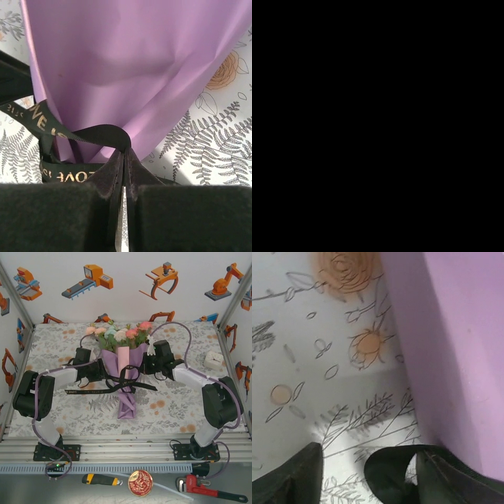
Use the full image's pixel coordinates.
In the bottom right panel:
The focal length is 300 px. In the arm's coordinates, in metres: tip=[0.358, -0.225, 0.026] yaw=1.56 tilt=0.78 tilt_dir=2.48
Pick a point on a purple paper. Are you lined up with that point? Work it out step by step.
Purple paper: at (470, 342)
Spot straight below the gripper: (354, 440)
Gap right in the picture ≈ 0.012 m
Gap up in the picture ≈ 0.054 m
Picture right, in the arm's axes = (cos(yaw), sin(yaw)) = (cos(1.56), sin(1.56)) = (0.011, 1.000)
Picture up, in the arm's axes = (-sin(yaw), cos(yaw)) = (-1.000, 0.011)
Move = gap right * picture right + gap up * picture up = 0.012 * (0.011, 1.000) + 0.054 * (-1.000, 0.011) = (-0.054, 0.013) m
Goal = tip + move = (0.358, -0.225) + (-0.054, 0.013) = (0.304, -0.212) m
Length of the move = sqrt((-0.054)^2 + 0.013^2) = 0.056 m
Lined up (within 0.02 m)? 0.056 >= 0.02, so no
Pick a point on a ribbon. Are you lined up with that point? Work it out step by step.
Ribbon: at (392, 478)
Spot straight below the gripper: (354, 440)
Gap right in the picture ≈ 0.020 m
Gap up in the picture ≈ -0.024 m
Picture right, in the arm's axes = (cos(yaw), sin(yaw)) = (cos(1.56), sin(1.56)) = (0.011, 1.000)
Picture up, in the arm's axes = (-sin(yaw), cos(yaw)) = (-1.000, 0.011)
Move = gap right * picture right + gap up * picture up = 0.020 * (0.011, 1.000) + (-0.024) * (-1.000, 0.011) = (0.024, 0.020) m
Goal = tip + move = (0.358, -0.225) + (0.024, 0.020) = (0.382, -0.205) m
Length of the move = sqrt(0.024^2 + 0.020^2) = 0.031 m
Lined up (within 0.02 m)? 0.031 >= 0.02, so no
